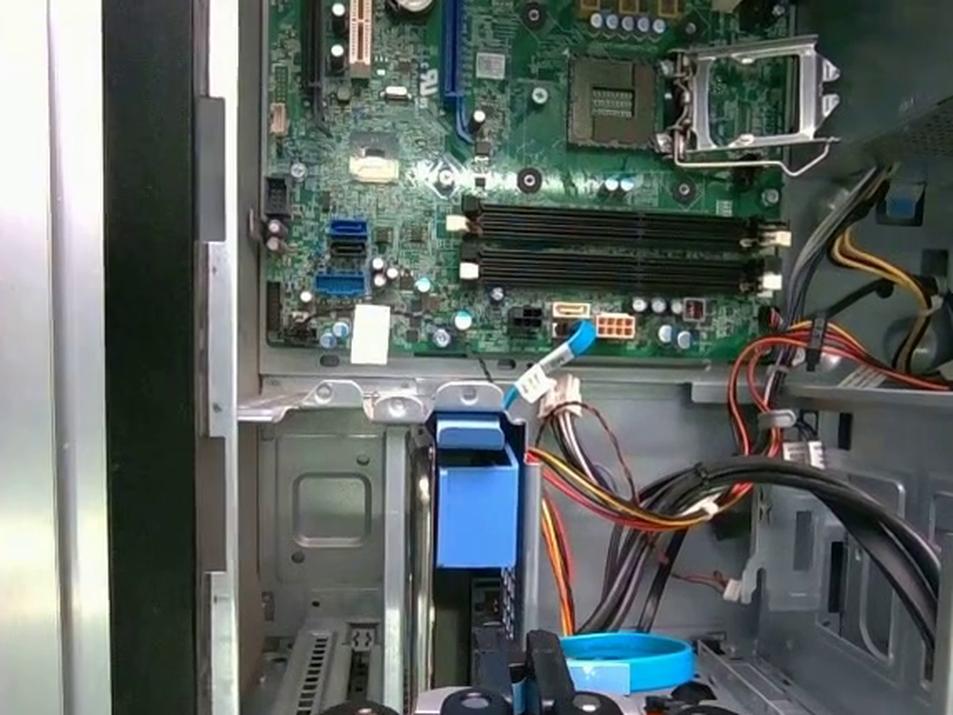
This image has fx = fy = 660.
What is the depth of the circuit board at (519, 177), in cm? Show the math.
True size ~ 24.3 cm
Edge pixels: (265, 175), (780, 180)
Apparent size = sqrt((780 - 265)**2 + (180 - 175)**2) = 515 px
Distance = focal length * true size / apparent size = 660 * 24.3 / 515 = 31.1 cm
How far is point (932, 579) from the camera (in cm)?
21.4
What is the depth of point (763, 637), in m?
0.334
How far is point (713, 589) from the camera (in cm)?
34.4
